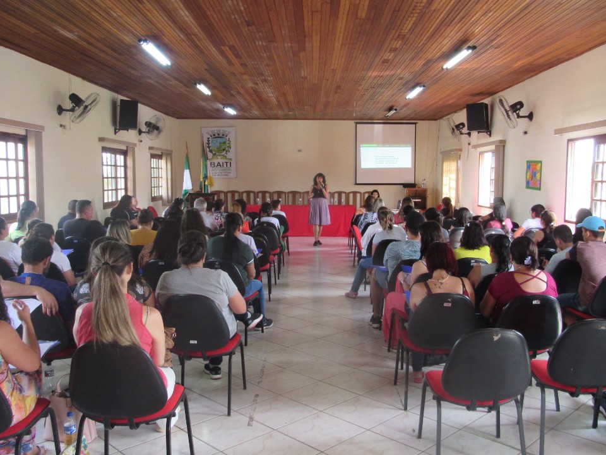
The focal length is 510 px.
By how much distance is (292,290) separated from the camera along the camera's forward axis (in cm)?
686

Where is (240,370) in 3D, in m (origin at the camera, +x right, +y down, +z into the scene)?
(-0.49, 1.13, 4.12)

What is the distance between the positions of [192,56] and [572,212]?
5.68 m

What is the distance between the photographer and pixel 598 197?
21.2 feet

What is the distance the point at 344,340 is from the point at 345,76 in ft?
15.4

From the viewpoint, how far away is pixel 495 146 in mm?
9666

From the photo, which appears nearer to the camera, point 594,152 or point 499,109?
point 594,152

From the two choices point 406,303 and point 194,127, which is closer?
point 406,303

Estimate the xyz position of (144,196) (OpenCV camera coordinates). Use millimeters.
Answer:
(-3577, -709, 11816)

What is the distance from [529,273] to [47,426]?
9.99 ft

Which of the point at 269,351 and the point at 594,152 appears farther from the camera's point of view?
the point at 594,152

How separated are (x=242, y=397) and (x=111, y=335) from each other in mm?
1592

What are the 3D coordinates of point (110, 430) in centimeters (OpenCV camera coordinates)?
(-116, 123, 316)

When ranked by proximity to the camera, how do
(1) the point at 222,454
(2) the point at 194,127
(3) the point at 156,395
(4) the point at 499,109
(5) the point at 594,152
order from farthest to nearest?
(2) the point at 194,127, (4) the point at 499,109, (5) the point at 594,152, (1) the point at 222,454, (3) the point at 156,395

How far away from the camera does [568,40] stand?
5.83 metres

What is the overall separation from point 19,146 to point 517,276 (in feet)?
21.9

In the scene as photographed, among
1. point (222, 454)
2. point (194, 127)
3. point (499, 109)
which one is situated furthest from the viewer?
point (194, 127)

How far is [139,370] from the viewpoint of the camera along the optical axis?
7.52 ft

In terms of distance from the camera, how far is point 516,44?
19.5 feet

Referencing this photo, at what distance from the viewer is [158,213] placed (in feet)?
43.0

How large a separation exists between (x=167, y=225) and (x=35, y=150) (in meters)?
3.94

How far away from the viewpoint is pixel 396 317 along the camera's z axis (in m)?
4.02

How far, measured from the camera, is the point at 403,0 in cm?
444
